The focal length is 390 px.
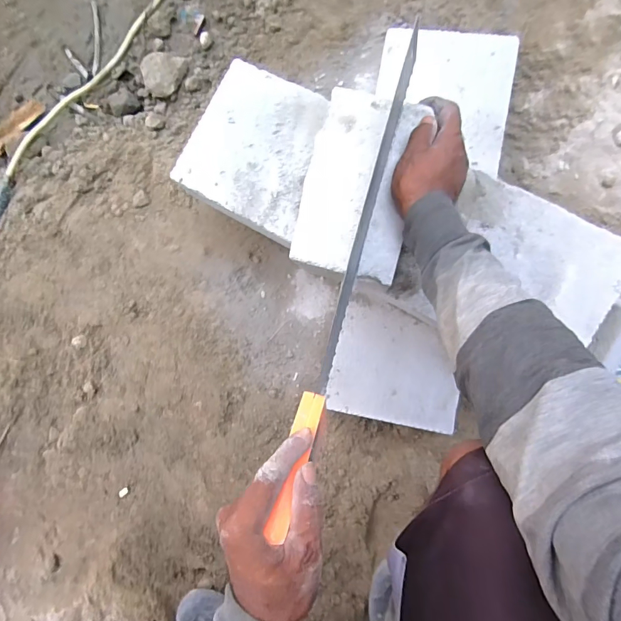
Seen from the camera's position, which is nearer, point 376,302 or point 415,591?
point 415,591

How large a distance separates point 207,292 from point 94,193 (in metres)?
0.313

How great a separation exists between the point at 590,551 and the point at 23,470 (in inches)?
33.86

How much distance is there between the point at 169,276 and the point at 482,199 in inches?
20.89

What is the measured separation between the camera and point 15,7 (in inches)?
33.76

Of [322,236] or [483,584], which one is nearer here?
[483,584]

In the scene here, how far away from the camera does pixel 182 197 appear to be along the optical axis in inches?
28.25

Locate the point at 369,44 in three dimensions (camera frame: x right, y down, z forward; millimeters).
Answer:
(104, -468, 682)

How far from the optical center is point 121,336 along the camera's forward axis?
711 millimetres

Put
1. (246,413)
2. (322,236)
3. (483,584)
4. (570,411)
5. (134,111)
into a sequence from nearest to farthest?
(570,411) → (483,584) → (322,236) → (246,413) → (134,111)

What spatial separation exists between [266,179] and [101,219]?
15.96 inches

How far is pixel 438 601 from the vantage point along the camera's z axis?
0.312m

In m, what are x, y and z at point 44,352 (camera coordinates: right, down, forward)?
(-0.513, 0.082, 0.747)

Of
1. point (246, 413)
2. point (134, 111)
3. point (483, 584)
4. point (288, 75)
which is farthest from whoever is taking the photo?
point (134, 111)

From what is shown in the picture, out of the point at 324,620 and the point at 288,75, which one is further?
the point at 288,75

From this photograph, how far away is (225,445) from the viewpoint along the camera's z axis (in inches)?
26.19

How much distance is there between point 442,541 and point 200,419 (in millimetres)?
468

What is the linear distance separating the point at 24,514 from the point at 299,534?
27.32 inches

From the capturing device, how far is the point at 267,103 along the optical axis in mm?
546

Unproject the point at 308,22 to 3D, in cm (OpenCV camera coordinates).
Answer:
(-0.3, -55.2, 74.2)

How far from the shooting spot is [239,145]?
0.549 metres

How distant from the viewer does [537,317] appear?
0.273 metres

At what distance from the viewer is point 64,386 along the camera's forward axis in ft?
2.410
